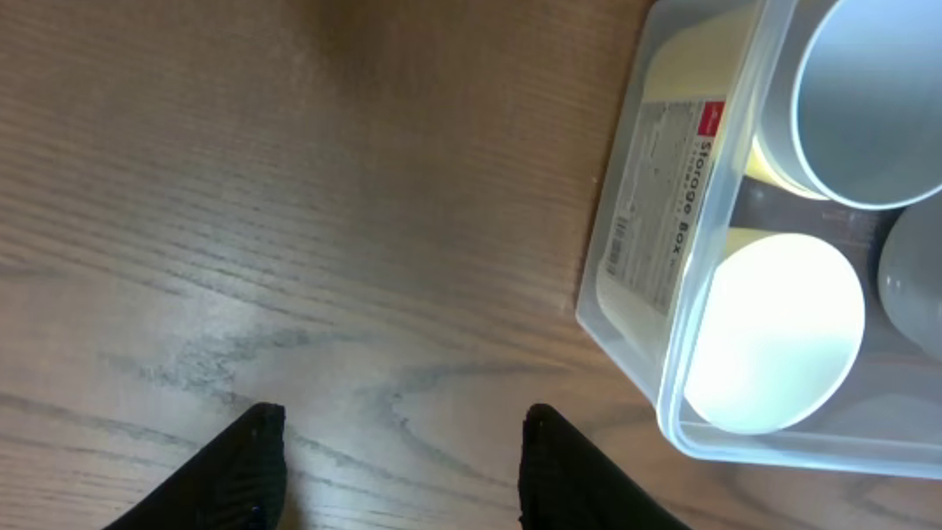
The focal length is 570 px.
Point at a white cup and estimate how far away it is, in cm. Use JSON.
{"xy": [781, 330], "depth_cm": 20.7}
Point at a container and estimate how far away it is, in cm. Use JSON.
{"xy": [679, 190], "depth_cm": 20.4}
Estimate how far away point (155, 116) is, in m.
0.243
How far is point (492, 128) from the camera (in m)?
0.267
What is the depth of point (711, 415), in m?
0.201
